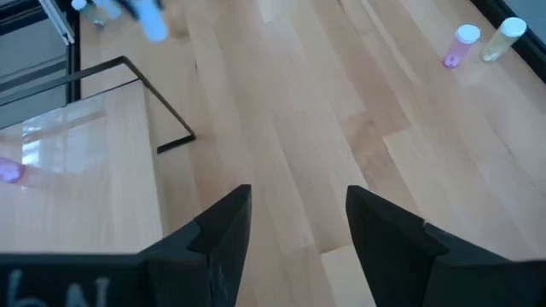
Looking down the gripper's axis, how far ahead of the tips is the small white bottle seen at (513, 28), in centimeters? about 30 cm
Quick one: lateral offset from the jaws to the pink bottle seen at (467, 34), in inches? right by 10 in
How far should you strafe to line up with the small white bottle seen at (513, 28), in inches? right by 12 in
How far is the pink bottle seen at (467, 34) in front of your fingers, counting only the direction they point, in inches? about 12 in
